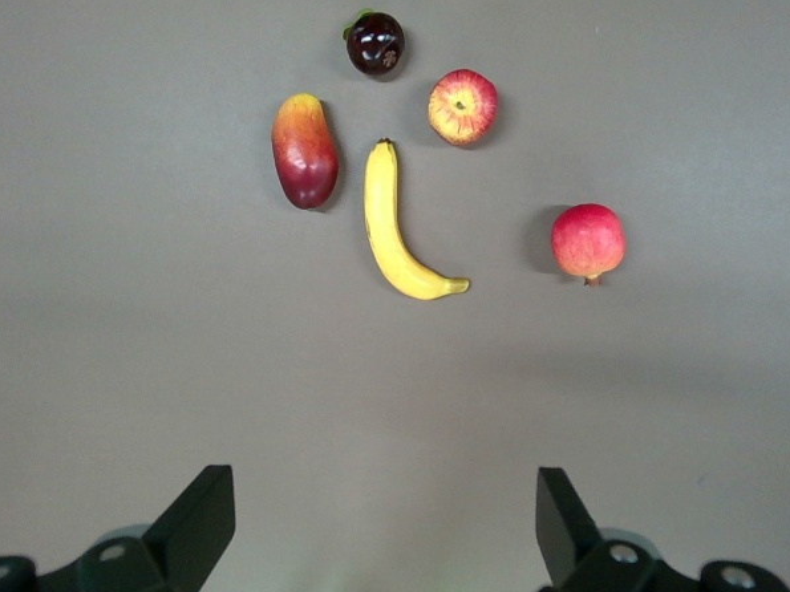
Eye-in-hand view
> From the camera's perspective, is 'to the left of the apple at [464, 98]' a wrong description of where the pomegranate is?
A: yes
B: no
A: yes
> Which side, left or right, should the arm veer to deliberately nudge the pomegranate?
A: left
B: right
B: right
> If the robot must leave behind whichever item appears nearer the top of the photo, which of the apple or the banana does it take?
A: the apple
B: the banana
B: the banana
